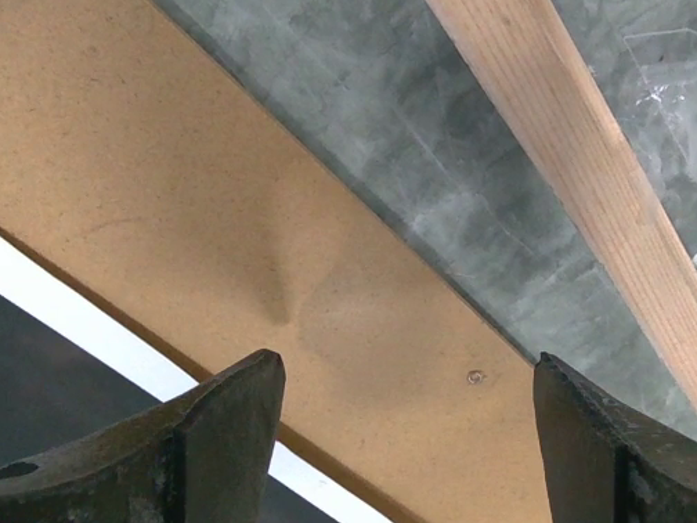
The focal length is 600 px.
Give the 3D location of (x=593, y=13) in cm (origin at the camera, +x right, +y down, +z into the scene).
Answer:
(5.2, -5.3, 12.3)

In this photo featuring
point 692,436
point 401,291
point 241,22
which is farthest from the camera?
point 692,436

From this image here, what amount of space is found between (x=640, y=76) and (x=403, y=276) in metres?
0.075

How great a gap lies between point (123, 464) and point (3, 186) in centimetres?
9.5

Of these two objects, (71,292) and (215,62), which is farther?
(71,292)

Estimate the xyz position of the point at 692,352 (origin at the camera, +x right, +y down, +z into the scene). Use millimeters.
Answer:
(104, 27, 167)

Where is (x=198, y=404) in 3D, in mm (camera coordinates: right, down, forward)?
(-25, 25, 106)

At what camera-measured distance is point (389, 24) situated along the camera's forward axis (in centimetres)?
12.8

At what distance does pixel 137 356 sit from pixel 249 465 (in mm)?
64

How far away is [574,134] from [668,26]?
0.030 m

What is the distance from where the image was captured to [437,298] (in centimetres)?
16.1

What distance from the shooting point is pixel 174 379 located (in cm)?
17.5

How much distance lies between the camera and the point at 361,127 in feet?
0.457

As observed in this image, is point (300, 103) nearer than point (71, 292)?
Yes

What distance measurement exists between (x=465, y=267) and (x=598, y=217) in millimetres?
37

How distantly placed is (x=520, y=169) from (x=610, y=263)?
0.126ft

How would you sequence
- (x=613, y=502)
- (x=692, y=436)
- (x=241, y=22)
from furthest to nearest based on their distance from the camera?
(x=692, y=436), (x=241, y=22), (x=613, y=502)

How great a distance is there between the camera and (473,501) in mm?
202

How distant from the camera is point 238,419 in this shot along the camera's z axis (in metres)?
0.117

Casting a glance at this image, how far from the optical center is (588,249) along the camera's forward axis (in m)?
0.152

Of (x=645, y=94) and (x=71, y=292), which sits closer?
(x=645, y=94)

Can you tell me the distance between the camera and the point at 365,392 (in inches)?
7.02

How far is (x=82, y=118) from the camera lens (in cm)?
14.0
